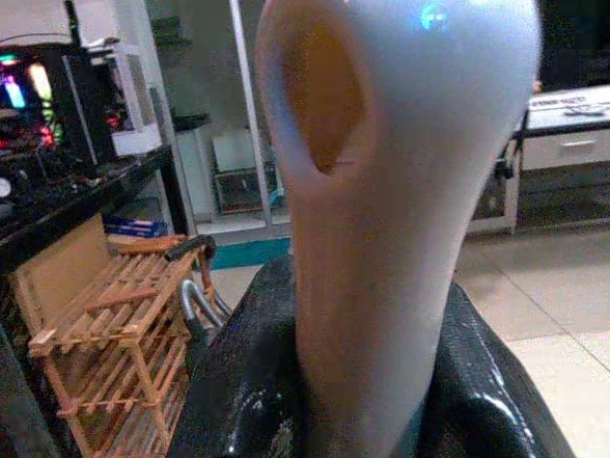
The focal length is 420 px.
Is the separation between pixel (17, 185) and the camera under 2000 millimeters? True or false?

true

Depth of pixel (0, 276) from the viewer? Measure in mm. Use a full sentence.

The range from the camera to pixel (0, 276) is 883 millimeters.

Can you estimate how far pixel (39, 403) is from pixel (38, 259)? Measure in mm. Use a full sentence.

Measured in 3D, the distance from pixel (38, 259) to pixel (39, 403) is 328 millimeters.

camera to pixel (116, 338) distance pls
Measure in mm. Use a full sentence.

The distance between the lens and pixel (116, 338) is 908 millimeters.

Identify the one closer to the camera: pixel (122, 249) or pixel (73, 434). Use a full sentence.

Of pixel (122, 249) and pixel (73, 434), the lower depth value goes to pixel (73, 434).

Give the 3D distance separating pixel (116, 338) and pixel (73, 434). Measure in mm. Use a full sentence.

A straight line from pixel (116, 338) to pixel (73, 434) would be 285 millimeters long.

Tell me the distance from the camera to pixel (38, 259). Measure in mm. Use a full sentence.

The distance between the camera and pixel (38, 259) comes out to 1019 millimeters.

How far apart, point to point, are pixel (17, 185) and pixel (122, 249)? Measure in mm. Use a full sentence.

The Euclidean distance from pixel (17, 185) to pixel (122, 249) measures 345 millimeters.

